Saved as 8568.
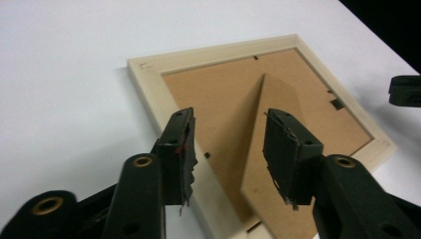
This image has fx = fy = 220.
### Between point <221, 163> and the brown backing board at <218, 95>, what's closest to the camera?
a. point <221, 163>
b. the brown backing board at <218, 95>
a

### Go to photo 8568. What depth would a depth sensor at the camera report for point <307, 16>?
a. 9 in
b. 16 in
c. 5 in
b

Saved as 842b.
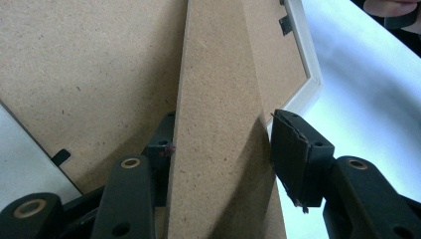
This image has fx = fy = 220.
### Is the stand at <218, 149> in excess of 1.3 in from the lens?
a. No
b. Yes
b

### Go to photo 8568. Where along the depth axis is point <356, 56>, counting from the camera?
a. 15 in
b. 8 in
a

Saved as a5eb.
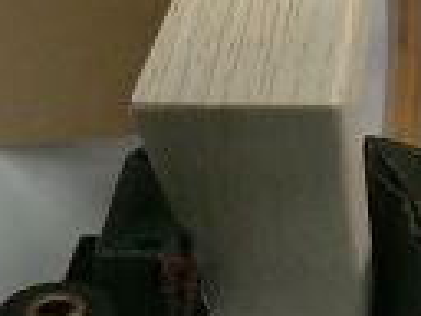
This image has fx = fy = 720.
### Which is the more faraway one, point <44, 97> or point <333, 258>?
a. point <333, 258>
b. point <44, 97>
b

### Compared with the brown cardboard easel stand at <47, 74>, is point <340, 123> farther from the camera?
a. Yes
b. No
b

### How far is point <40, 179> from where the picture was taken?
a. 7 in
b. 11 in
b

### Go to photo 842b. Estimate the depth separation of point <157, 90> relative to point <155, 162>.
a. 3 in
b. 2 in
a

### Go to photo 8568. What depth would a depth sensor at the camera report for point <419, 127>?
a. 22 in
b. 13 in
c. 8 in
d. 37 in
b

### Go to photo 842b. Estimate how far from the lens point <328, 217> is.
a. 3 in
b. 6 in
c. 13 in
a

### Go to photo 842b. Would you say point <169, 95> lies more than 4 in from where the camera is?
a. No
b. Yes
b

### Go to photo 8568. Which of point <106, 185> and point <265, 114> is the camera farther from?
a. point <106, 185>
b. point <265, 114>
b

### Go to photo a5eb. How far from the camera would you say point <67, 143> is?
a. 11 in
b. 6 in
a

